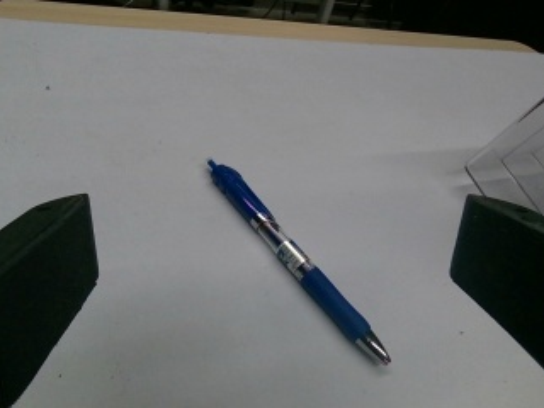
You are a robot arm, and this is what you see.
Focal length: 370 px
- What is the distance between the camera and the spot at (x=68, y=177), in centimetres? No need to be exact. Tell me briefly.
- The camera is separated from the spot at (x=68, y=177) by 20 centimetres.
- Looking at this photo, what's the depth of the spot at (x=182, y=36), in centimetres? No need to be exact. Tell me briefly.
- The camera sees the spot at (x=182, y=36) at a depth of 34 centimetres.
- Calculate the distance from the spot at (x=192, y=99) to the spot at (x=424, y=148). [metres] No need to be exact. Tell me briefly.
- The spot at (x=424, y=148) lies at a distance from the spot at (x=192, y=99) of about 0.19 metres.
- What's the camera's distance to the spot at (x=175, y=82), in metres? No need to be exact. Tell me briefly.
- The camera sees the spot at (x=175, y=82) at a depth of 0.29 metres.
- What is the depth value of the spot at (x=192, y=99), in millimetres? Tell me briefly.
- The spot at (x=192, y=99) appears at a camera distance of 282 millimetres.
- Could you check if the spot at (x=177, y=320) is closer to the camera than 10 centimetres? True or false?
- False
